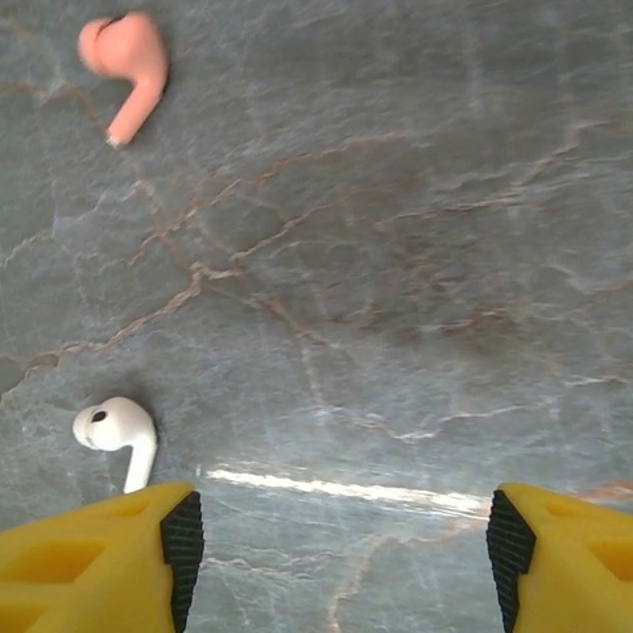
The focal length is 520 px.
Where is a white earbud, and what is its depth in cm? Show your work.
Position in the image: (118, 433)
Edge pixels: (94, 406), (151, 469)
Size in the image = √((151 - 94)² + (469 - 406)²) = 85 px
Physical size ≈ 2.6 cm
Depth = focal length × physical size / size in the image = 520 × 2.6 / 85 = 15.9 cm
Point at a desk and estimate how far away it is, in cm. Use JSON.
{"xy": [470, 238], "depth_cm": 13.5}
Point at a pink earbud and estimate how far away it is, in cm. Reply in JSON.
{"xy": [127, 53], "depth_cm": 12.9}
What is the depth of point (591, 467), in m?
0.14
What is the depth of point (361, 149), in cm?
13.5
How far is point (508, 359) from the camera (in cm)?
13.8
